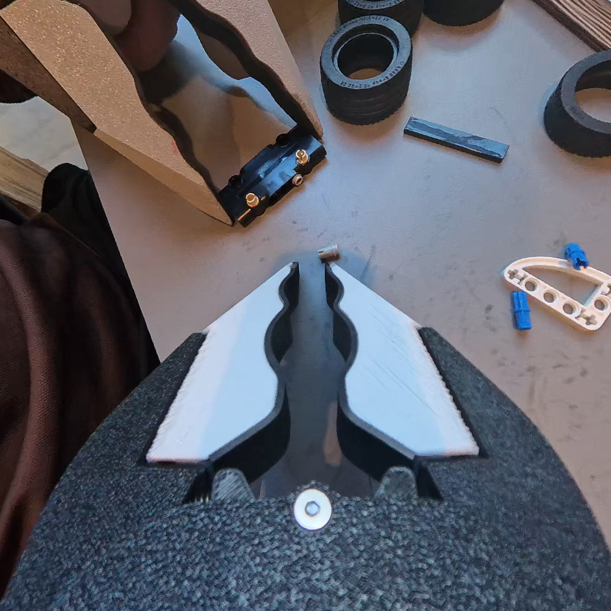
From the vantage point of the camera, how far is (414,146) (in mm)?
158

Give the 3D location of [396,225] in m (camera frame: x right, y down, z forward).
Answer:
(0.043, -0.038, 0.152)

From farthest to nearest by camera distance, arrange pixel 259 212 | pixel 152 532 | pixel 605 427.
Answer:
pixel 259 212 > pixel 605 427 > pixel 152 532

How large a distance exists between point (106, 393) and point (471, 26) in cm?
30.0

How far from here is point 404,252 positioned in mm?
149

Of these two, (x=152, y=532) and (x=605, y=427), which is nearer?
(x=152, y=532)

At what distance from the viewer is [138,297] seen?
0.174 metres

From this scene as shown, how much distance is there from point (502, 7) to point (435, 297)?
0.159m

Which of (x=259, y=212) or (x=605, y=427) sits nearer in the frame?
(x=605, y=427)

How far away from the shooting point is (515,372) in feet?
0.424

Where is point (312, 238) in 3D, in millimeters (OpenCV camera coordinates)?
(4, -34, 160)

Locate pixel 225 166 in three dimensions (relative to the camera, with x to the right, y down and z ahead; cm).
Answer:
(-4.4, -7.7, 17.9)

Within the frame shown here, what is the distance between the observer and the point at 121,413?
2.86 inches

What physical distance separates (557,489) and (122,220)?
0.212 metres

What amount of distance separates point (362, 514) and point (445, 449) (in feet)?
0.077

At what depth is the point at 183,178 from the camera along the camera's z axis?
0.145 meters

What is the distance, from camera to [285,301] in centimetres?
11.1

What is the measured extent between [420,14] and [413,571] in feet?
0.738

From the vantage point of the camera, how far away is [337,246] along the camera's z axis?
15.2 cm

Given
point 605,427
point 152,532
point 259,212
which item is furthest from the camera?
point 259,212

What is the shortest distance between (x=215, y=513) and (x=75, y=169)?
1.367 ft

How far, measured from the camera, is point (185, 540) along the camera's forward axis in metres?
0.049
